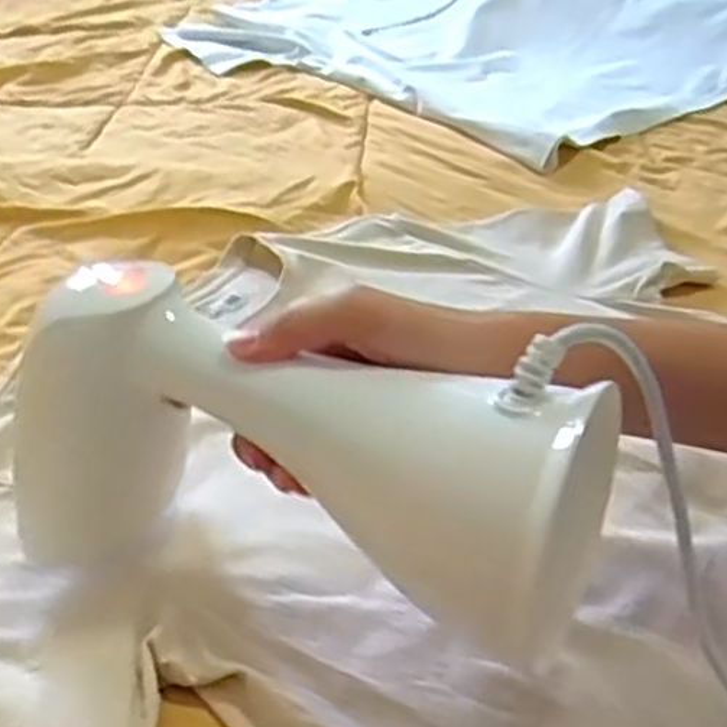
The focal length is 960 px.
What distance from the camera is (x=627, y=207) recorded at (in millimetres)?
812

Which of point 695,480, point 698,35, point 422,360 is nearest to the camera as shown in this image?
point 422,360

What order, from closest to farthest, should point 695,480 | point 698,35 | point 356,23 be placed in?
point 695,480, point 698,35, point 356,23

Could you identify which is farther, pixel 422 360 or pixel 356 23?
pixel 356 23

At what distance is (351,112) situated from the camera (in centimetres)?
101.0

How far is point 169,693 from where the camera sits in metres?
0.412

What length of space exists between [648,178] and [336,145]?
0.296 meters

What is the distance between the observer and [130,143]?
94.4 cm

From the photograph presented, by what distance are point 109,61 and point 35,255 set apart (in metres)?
0.482

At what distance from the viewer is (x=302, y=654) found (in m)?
0.428

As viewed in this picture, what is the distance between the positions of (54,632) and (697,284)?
1.729 ft

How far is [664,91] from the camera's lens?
1.096m

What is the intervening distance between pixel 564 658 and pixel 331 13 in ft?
3.473

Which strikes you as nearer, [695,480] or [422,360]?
[422,360]

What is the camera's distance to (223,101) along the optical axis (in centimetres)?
105.2

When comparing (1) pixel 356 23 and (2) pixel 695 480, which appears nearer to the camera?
(2) pixel 695 480

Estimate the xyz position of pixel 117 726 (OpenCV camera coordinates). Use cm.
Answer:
(-10.0, 14.8, 38.0)

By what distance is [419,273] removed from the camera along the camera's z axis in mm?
745

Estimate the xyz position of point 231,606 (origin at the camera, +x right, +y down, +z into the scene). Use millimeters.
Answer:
(-62, 116, 449)

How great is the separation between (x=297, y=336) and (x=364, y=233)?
39.7cm

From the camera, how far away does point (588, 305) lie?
70.6 cm

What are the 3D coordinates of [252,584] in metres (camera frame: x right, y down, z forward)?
(-0.055, 0.110, 0.468)

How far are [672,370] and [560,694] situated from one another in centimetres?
15.7
